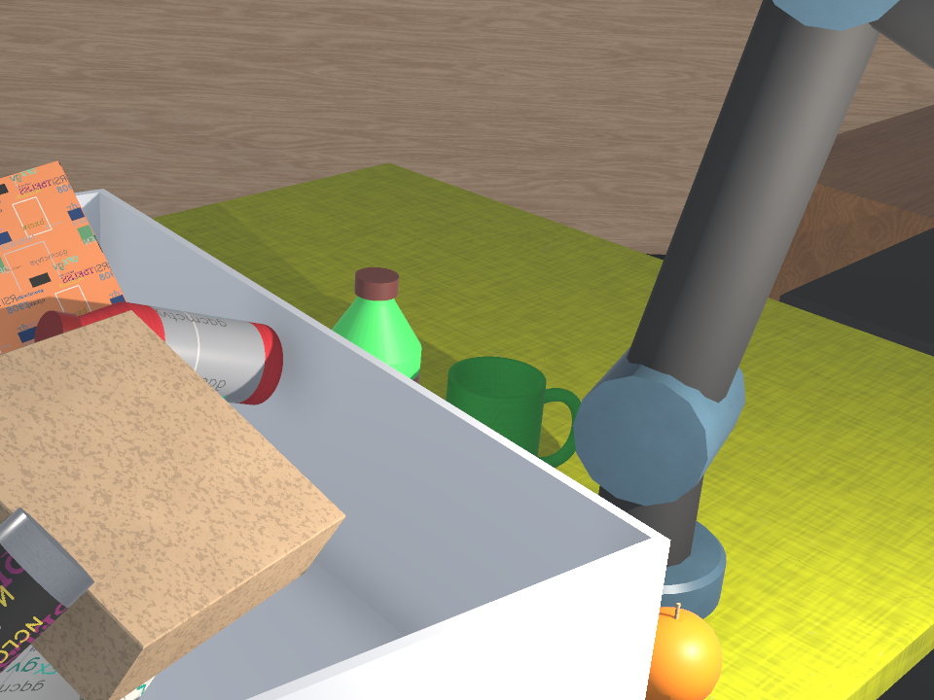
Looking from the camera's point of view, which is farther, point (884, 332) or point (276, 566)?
point (884, 332)

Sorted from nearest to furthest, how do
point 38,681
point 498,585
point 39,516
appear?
point 39,516 → point 38,681 → point 498,585

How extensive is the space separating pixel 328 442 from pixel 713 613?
278 mm

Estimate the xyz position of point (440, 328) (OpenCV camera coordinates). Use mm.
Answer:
(-25, -20, 1377)

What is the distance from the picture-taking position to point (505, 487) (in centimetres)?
81.2

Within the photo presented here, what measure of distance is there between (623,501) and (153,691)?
0.31m

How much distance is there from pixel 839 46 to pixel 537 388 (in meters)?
0.37

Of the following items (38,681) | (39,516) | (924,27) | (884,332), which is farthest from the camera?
(884,332)

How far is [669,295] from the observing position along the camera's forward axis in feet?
2.91

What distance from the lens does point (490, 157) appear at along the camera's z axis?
3.78 m

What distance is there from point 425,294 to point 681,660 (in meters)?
0.67

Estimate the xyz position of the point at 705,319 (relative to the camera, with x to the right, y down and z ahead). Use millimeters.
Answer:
(142, -18, 879)

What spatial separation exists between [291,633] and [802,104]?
43.8cm

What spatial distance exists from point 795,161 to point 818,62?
0.06m

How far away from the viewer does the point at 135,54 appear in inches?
140.63

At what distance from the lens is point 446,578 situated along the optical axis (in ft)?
2.87

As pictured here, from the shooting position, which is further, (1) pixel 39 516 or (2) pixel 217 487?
(2) pixel 217 487

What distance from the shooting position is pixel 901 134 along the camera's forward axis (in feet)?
10.30

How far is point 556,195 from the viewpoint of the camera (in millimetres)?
3841

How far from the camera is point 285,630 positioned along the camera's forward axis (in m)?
0.92

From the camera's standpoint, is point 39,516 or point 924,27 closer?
point 39,516

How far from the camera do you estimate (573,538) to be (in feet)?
2.54

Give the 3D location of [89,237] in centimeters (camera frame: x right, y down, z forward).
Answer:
(-23.5, -7.0, 92.2)
